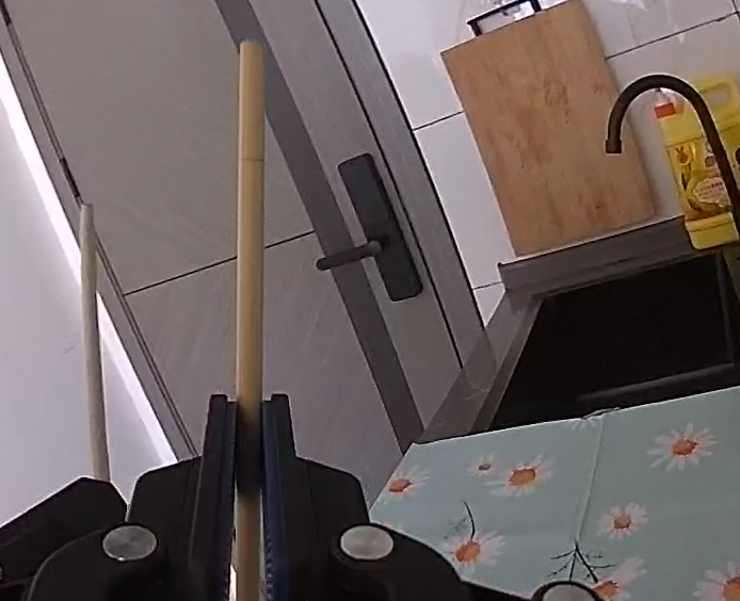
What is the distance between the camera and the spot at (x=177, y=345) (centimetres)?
153.5
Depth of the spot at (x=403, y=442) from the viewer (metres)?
1.386
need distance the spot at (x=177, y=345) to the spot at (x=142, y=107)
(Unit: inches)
22.7
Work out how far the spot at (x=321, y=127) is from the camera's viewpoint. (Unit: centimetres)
118.4
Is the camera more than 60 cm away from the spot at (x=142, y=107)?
yes
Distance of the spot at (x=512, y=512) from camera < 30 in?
yes
